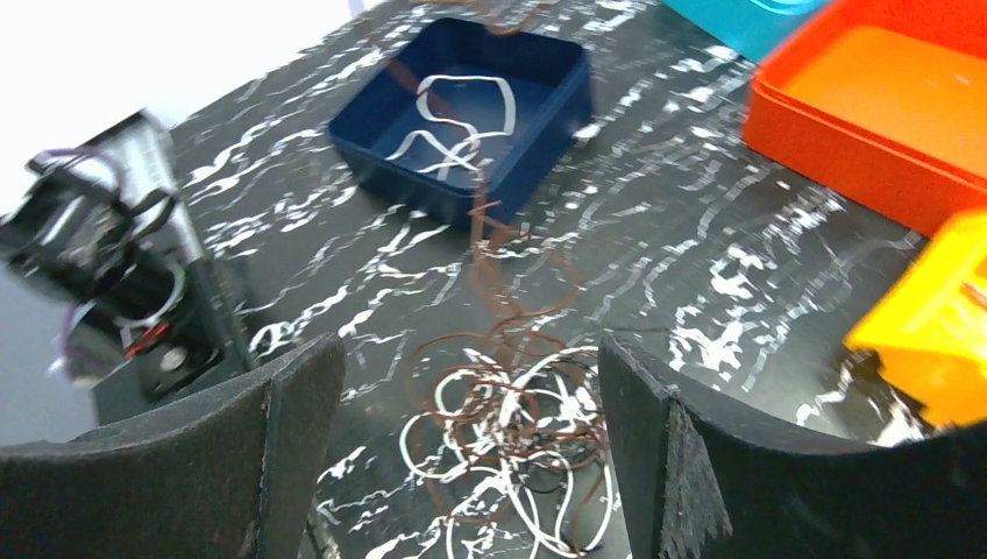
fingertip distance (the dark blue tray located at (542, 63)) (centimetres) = 40.3
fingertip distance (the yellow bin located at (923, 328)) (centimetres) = 27.6
